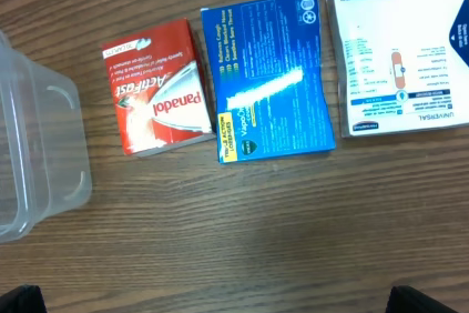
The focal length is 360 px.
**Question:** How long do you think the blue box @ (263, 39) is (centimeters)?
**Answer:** 10.9 centimeters.

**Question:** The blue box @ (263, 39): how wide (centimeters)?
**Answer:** 7.3 centimeters.

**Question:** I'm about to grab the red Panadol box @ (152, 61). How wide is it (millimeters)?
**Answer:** 68 millimeters.

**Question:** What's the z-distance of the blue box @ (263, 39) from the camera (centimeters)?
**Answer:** 24.9 centimeters.

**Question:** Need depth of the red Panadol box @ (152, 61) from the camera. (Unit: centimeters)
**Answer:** 26.6 centimeters.

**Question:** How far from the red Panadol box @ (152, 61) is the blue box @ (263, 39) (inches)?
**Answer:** 3.2 inches.

